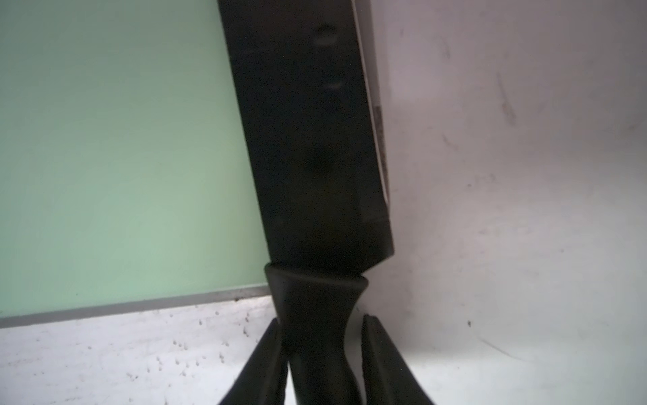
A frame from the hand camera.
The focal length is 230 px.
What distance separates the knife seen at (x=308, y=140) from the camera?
About 7.7 cm.

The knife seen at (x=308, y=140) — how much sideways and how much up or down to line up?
Left by 0.6 cm, up by 7.1 cm.

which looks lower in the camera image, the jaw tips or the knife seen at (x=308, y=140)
The jaw tips.

